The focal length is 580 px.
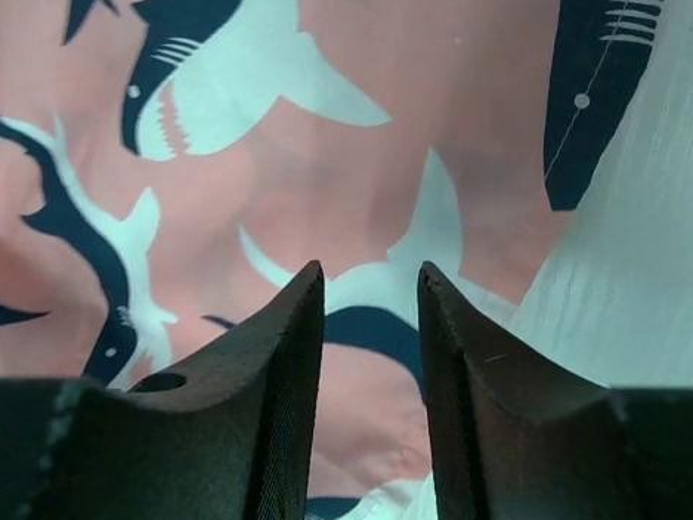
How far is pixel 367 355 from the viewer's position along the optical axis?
212 mm

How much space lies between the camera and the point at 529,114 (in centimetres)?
15.9

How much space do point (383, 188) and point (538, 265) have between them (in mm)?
55

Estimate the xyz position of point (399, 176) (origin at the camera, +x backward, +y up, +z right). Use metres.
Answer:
(-0.181, 0.027, 0.018)

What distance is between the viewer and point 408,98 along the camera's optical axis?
16.9cm

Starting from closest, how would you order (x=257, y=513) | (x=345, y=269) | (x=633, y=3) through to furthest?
(x=257, y=513) → (x=633, y=3) → (x=345, y=269)

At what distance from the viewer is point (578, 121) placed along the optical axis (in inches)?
6.07

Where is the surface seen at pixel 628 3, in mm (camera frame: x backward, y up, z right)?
(-137, 65, 72)

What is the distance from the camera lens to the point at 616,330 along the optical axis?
16.9 centimetres

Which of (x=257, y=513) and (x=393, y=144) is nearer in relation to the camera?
(x=257, y=513)

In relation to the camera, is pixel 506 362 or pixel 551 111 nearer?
pixel 506 362

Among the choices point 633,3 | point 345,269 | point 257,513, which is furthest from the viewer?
point 345,269

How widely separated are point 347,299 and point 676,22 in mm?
131

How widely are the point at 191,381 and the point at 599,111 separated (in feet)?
0.426

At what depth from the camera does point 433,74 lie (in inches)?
6.43

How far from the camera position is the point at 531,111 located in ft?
0.519

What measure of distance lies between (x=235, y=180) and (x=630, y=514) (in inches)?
7.31

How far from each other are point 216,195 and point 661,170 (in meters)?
0.147

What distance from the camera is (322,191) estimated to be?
194 mm

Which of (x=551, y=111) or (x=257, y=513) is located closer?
(x=257, y=513)

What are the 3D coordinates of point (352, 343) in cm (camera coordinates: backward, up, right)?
(-21.3, -3.0, 0.3)

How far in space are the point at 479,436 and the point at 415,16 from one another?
0.415 feet

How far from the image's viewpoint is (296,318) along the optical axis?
10.5 cm
